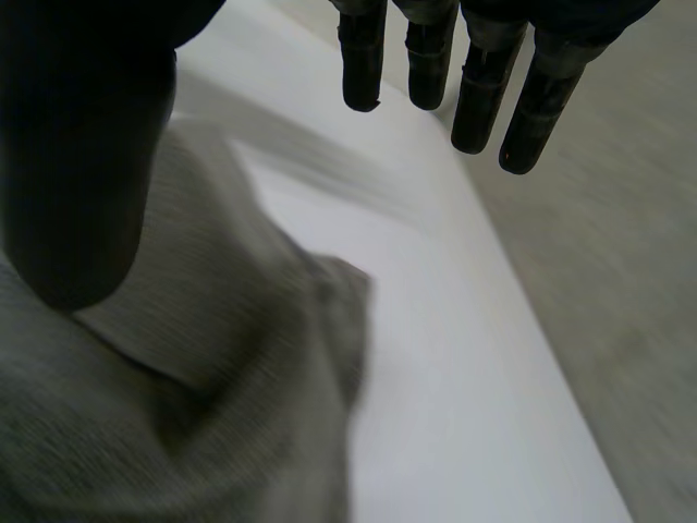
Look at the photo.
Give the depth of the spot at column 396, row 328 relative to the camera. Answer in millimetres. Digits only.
430
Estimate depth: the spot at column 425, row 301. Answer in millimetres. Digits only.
493
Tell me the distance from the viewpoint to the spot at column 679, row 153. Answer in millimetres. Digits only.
593
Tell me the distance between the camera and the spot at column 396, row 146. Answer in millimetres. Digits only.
689
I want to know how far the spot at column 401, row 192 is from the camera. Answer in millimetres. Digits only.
606
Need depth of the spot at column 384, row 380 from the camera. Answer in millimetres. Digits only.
378
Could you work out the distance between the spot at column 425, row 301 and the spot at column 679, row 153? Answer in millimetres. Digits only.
434
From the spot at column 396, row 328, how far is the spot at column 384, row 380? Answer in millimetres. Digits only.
66
